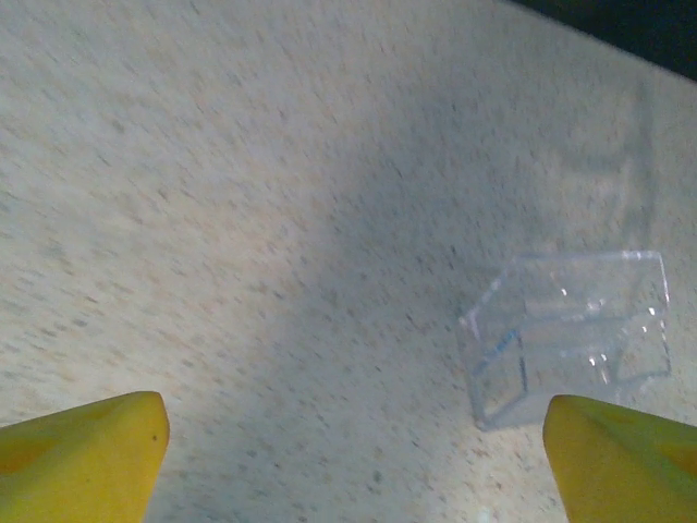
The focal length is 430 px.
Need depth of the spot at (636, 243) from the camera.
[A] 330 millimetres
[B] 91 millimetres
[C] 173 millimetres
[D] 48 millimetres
A
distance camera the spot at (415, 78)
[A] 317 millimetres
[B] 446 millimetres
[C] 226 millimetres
A
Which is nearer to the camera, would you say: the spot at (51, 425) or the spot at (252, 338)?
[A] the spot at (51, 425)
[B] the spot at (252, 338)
A
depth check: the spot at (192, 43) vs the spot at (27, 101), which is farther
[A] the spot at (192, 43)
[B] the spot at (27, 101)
A
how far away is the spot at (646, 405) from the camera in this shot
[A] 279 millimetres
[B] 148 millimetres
A
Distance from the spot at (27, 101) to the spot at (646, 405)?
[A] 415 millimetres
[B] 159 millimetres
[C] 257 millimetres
A
